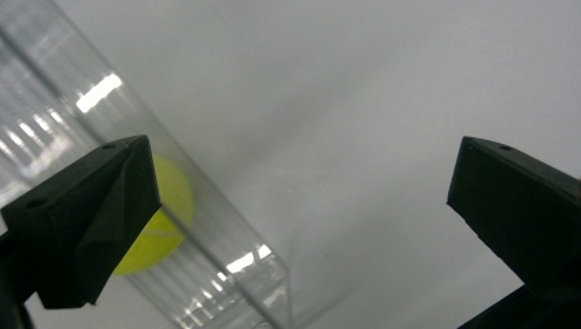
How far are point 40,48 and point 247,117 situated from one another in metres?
0.13

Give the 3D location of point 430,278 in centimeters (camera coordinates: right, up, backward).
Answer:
(10.4, -8.5, -22.0)

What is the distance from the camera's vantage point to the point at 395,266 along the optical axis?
0.22m

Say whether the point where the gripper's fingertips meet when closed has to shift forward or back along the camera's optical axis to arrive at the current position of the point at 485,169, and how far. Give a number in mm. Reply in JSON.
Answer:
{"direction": "back", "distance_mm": 29}

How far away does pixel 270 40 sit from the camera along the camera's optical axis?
18.6 cm

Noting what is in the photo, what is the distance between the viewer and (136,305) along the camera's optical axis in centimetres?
21.5

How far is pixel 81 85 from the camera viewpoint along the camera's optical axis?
7.37 inches

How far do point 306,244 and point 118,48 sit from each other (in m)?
0.18

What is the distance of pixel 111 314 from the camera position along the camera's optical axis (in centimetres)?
21.6

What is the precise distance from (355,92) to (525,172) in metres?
0.14

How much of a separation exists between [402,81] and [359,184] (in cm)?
7.3

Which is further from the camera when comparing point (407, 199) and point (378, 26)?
point (407, 199)

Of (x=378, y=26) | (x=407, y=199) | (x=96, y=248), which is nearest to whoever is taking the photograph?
(x=96, y=248)

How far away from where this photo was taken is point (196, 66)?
188mm

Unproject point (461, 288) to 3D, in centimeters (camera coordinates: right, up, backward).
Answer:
(12.8, -9.3, -22.2)

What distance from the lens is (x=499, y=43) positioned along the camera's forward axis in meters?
0.19

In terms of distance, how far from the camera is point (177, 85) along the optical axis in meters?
0.19

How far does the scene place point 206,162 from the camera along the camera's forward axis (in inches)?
7.82

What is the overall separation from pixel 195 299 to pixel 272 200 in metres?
0.09

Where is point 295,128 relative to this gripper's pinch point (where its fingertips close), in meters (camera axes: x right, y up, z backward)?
(-0.002, 0.019, -0.089)

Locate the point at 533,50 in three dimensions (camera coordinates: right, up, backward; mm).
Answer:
(159, 75, -193)

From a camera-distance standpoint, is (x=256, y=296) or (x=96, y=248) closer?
(x=96, y=248)

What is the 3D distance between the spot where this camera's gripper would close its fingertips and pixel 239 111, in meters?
0.10

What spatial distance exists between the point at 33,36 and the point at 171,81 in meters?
0.09

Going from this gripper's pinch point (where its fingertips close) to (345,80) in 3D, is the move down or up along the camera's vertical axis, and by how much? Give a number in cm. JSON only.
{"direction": "up", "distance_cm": 5.0}

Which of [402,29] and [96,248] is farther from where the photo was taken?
[402,29]

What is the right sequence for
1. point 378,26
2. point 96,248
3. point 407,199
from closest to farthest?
1. point 96,248
2. point 378,26
3. point 407,199
